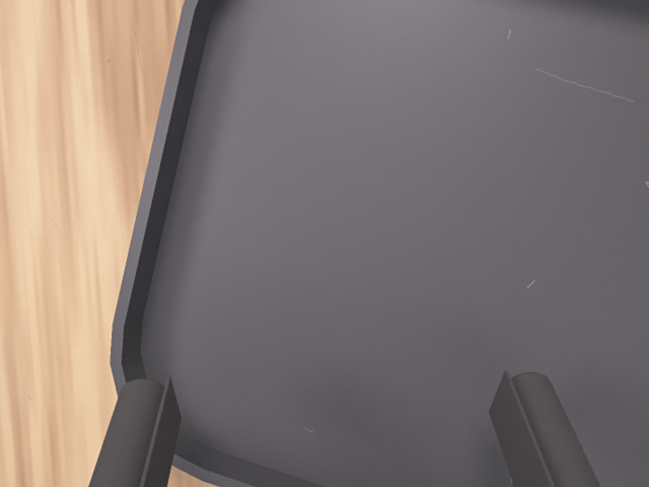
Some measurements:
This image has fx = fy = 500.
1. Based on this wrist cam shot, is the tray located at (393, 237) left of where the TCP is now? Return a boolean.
false
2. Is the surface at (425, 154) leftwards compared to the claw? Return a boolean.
false
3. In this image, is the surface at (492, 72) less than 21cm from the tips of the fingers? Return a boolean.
true
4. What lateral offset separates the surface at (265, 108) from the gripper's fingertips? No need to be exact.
left: 2cm
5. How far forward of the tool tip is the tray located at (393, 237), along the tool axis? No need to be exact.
4cm
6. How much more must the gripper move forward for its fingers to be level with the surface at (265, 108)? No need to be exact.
7cm
